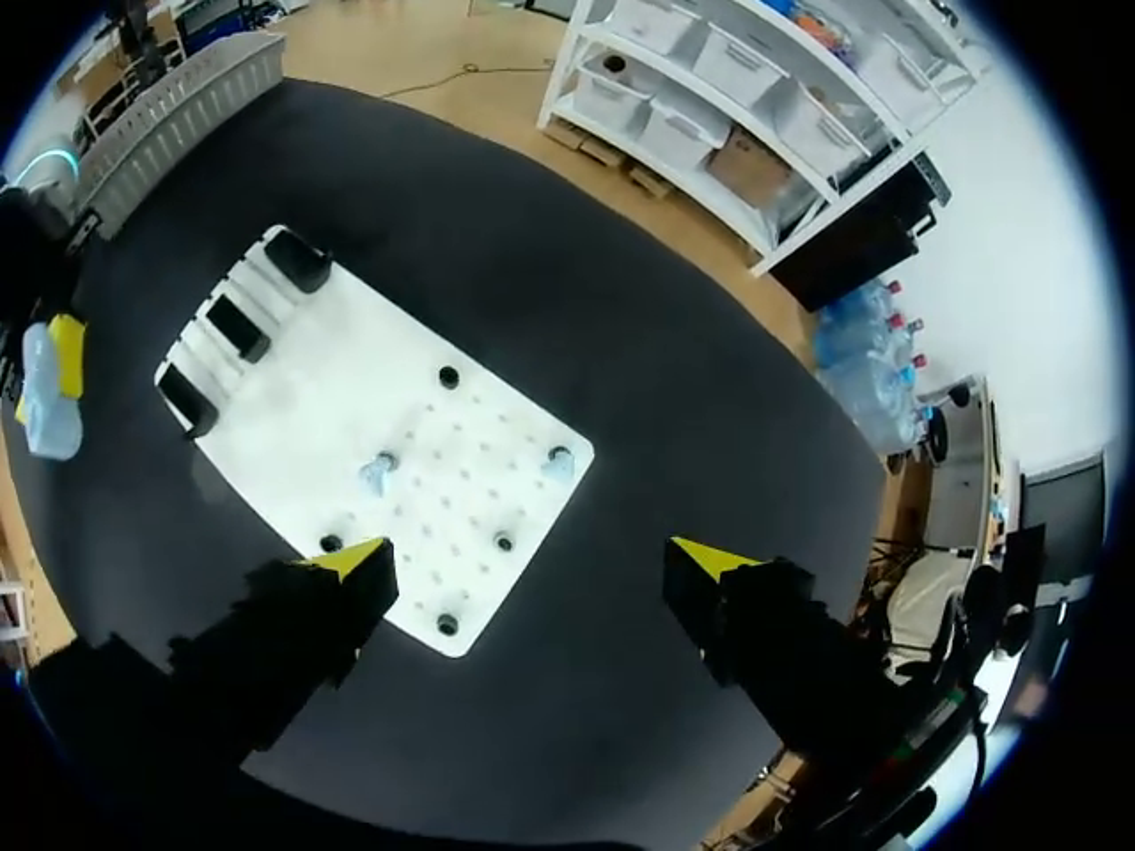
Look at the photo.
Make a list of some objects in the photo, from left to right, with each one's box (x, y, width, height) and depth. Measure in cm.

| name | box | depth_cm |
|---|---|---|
| white perforated board | [154, 225, 440, 431] | 20.0 |
| light blue plastic piece | [360, 452, 37, 44] | 17.0 |
| light blue plastic piece | [543, 447, 32, 35] | 20.8 |
| white storage bin | [638, 92, 93, 78] | 99.4 |
| cardboard box | [708, 126, 85, 81] | 107.6 |
| clear plastic water bottle | [812, 314, 92, 53] | 116.4 |

